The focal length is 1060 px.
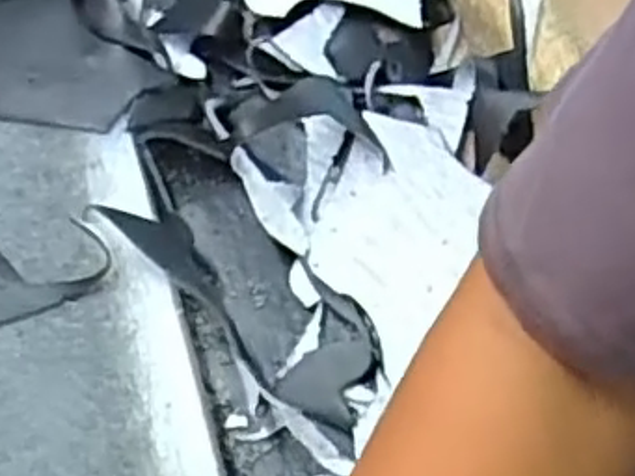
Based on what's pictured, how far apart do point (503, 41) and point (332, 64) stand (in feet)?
0.305

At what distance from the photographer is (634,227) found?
30.7cm

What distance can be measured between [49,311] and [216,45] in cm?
18.9

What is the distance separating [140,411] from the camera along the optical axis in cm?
47.3

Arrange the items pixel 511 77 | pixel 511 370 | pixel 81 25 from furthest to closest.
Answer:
pixel 81 25, pixel 511 77, pixel 511 370

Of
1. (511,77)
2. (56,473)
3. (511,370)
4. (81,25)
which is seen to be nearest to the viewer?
(511,370)

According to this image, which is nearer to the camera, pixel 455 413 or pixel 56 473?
pixel 455 413

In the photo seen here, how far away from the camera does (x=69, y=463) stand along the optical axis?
46.5cm

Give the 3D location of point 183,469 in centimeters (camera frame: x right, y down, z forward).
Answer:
(-5.8, 10.0, 45.7)

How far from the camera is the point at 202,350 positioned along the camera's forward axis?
20.66 inches

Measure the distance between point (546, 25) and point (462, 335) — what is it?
217 millimetres

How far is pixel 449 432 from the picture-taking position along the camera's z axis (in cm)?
35.8

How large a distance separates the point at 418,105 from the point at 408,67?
0.027 m

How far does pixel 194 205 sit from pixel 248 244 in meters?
0.039

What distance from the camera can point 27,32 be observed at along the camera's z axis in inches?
23.77

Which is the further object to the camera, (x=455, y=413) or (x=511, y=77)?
(x=511, y=77)

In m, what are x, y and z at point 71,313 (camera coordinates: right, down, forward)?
(-0.118, 0.036, 0.504)

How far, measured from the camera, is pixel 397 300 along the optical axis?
506 mm

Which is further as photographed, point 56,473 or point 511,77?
point 511,77

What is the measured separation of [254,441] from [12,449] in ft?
0.362

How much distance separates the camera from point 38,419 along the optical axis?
47.8 cm

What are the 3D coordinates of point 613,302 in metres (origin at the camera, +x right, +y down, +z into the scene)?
(0.089, 0.019, 0.325)

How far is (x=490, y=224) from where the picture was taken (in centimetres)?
36.5
